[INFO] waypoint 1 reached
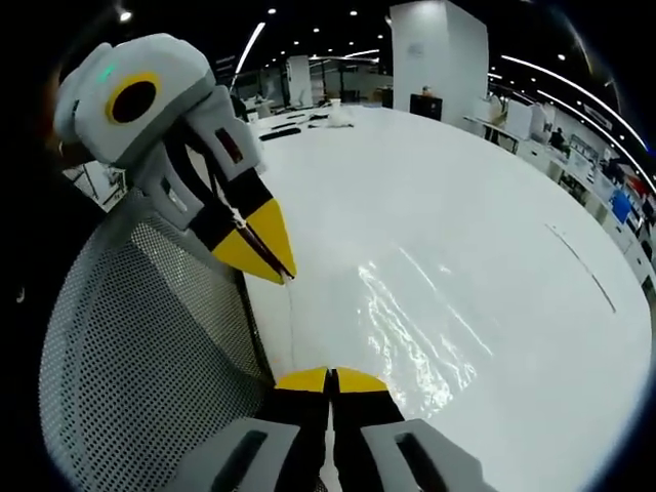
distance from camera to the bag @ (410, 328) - 18.8 cm.
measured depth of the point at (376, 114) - 102.3 cm.
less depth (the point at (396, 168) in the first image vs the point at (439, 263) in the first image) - The point at (439, 263) in the first image.
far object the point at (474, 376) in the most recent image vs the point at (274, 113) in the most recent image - The point at (274, 113) in the most recent image.
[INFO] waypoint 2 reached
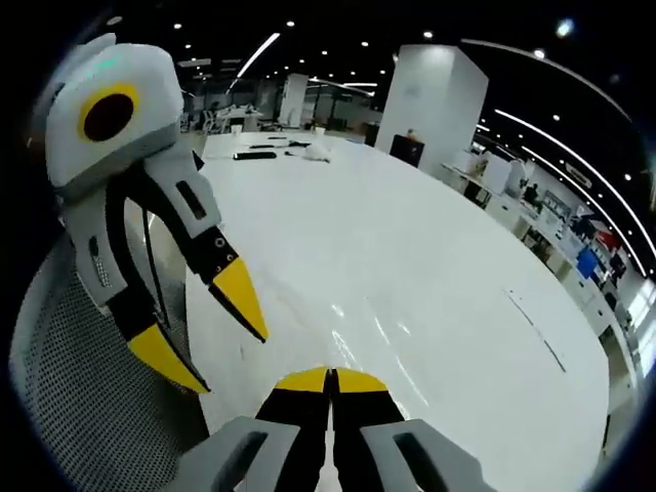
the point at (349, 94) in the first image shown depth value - 404.1 cm.
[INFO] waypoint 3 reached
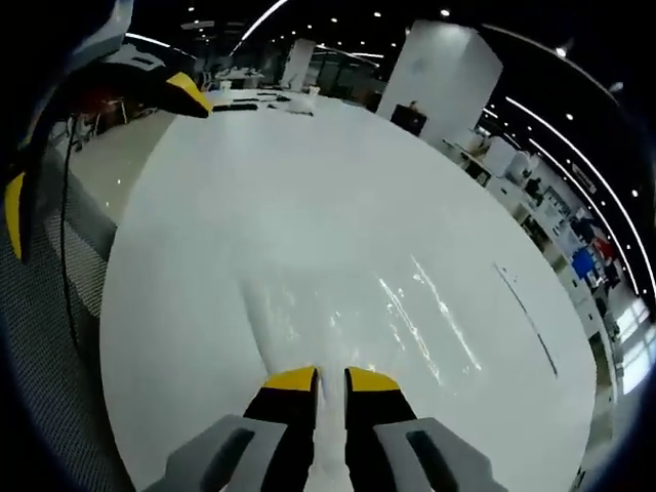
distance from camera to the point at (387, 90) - 212.2 cm.
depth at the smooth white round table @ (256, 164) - 32.1 cm.
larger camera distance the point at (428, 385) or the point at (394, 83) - The point at (394, 83).
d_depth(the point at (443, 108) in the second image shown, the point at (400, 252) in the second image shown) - 134.2 cm.
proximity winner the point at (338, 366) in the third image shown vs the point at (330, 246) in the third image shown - The point at (338, 366) in the third image shown.
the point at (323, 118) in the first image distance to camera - 91.1 cm.
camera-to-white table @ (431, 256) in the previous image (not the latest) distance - 40.8 cm.
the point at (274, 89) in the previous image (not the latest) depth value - 407.8 cm.
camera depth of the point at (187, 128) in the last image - 38.7 cm.
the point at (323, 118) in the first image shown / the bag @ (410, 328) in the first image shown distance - 107.1 cm.
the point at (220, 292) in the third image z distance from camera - 16.8 cm.
